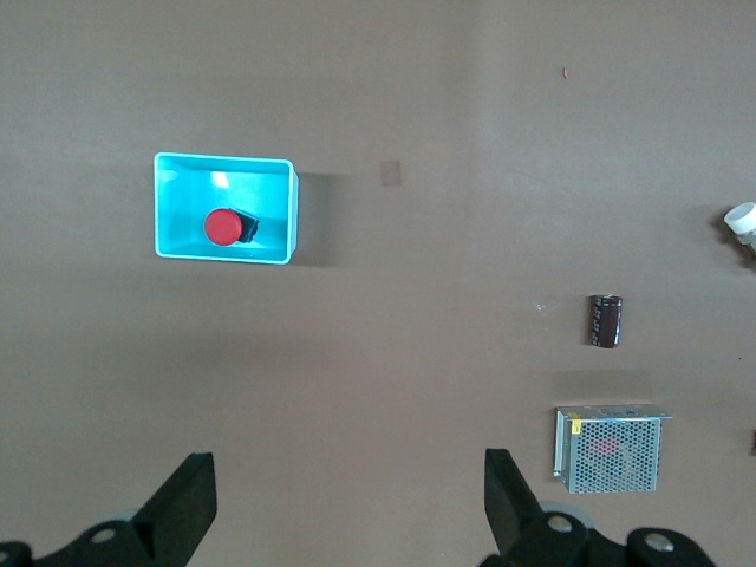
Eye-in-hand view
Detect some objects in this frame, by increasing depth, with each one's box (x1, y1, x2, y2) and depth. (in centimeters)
1. blue plastic bin: [155, 152, 299, 265], 53.6 cm
2. black cylindrical capacitor: [591, 295, 623, 348], 54.9 cm
3. metal power supply unit: [554, 404, 672, 494], 55.8 cm

